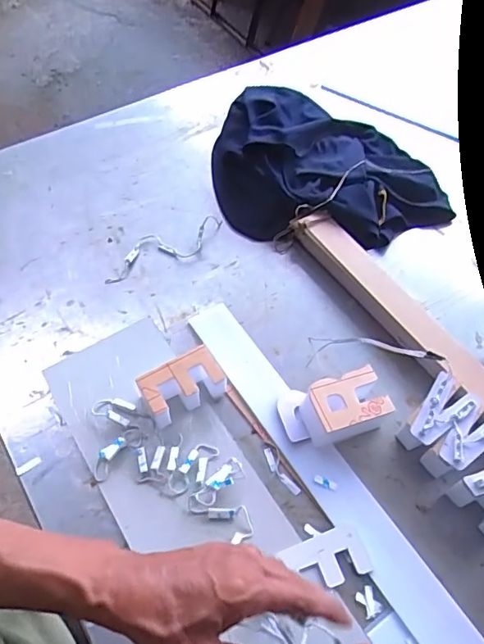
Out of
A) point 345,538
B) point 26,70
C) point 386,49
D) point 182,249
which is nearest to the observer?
point 345,538

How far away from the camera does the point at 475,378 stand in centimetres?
55.3

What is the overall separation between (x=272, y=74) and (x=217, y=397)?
66.2cm

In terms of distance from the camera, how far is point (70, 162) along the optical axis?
29.31 inches

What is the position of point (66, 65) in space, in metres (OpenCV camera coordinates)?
(-0.769, -1.121, 2.258)

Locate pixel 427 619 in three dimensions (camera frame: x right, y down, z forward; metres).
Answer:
(0.164, 0.263, 0.456)

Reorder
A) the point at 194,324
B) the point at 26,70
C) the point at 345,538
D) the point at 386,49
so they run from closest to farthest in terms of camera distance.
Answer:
1. the point at 345,538
2. the point at 194,324
3. the point at 386,49
4. the point at 26,70

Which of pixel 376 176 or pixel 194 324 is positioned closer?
pixel 194 324

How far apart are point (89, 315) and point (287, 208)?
0.945 ft

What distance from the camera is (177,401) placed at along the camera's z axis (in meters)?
0.56

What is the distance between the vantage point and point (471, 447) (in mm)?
506

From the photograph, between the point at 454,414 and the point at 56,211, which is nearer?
the point at 454,414

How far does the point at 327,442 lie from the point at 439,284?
281mm

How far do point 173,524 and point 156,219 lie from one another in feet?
1.32

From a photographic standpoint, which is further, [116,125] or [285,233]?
[116,125]

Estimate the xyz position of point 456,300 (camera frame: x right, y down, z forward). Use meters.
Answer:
(0.277, -0.028, 0.667)

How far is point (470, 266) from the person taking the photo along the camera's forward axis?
0.70 m

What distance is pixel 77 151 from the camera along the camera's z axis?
761 millimetres

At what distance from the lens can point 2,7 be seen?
7.683ft

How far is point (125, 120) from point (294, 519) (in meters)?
0.65

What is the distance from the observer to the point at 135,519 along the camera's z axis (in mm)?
501

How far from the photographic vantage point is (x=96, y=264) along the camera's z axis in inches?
26.12

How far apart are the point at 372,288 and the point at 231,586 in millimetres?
410
